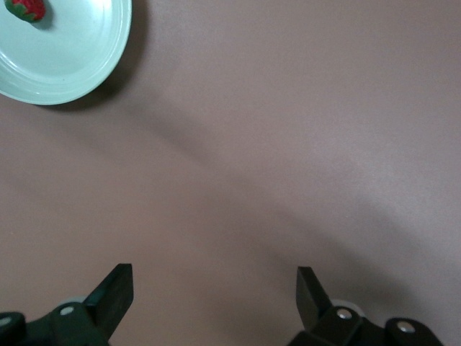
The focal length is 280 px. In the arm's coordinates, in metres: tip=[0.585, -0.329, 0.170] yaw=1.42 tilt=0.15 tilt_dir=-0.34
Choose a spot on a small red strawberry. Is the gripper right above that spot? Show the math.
Small red strawberry: pixel (36, 12)
Where the gripper would land: (228, 194)
Error right in the picture ≈ -0.183 m
Error up in the picture ≈ 0.196 m
Picture right, in the arm's axes = (cos(yaw), sin(yaw)) = (cos(1.42), sin(1.42)) = (0.150, 0.989)
Picture up, in the arm's axes = (-sin(yaw), cos(yaw)) = (-0.989, 0.150)
Move = error right * picture right + error up * picture up = -0.183 * (0.150, 0.989) + 0.196 * (-0.989, 0.150) = (-0.221, -0.152) m
New position = tip + move = (0.585, -0.329) + (-0.221, -0.152) = (0.364, -0.481) m
Length of the move = sqrt((-0.221)^2 + (-0.152)^2) = 0.268 m
Lined up (within 0.02 m)? 0.268 >= 0.02, so no
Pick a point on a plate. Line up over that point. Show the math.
Plate: pixel (56, 58)
Where the gripper would land: (228, 194)
Error right in the picture ≈ -0.178 m
Error up in the picture ≈ 0.156 m
Picture right, in the arm's axes = (cos(yaw), sin(yaw)) = (cos(1.42), sin(1.42)) = (0.150, 0.989)
Picture up, in the arm's axes = (-sin(yaw), cos(yaw)) = (-0.989, 0.150)
Move = error right * picture right + error up * picture up = -0.178 * (0.150, 0.989) + 0.156 * (-0.989, 0.150) = (-0.181, -0.153) m
New position = tip + move = (0.585, -0.329) + (-0.181, -0.153) = (0.404, -0.482) m
Length of the move = sqrt((-0.181)^2 + (-0.153)^2) = 0.237 m
Lined up before the move (within 0.02 m)? 0.237 >= 0.02, so no
